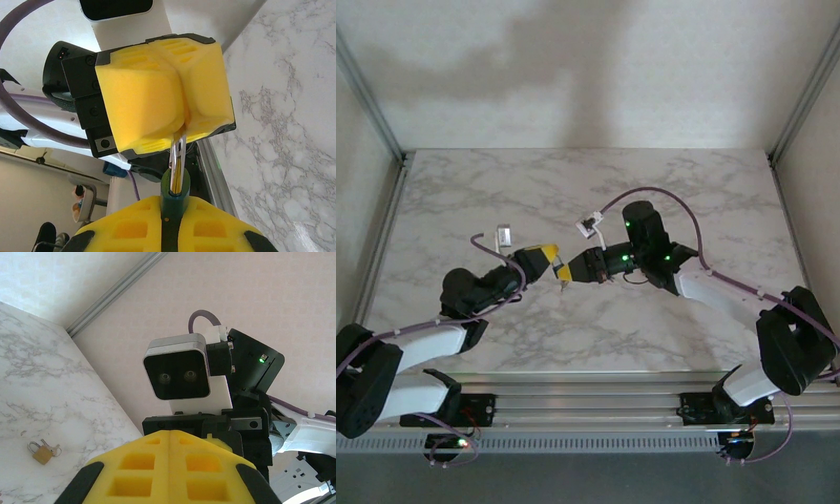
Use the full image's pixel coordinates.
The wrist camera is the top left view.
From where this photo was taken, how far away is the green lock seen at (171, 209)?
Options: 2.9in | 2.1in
2.9in
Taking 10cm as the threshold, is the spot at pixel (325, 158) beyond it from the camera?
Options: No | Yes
Yes
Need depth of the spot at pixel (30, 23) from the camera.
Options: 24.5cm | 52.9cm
52.9cm
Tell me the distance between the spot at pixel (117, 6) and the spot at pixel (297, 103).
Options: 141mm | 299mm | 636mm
299mm
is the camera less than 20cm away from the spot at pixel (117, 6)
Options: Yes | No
Yes
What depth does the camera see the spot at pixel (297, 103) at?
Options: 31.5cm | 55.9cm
31.5cm
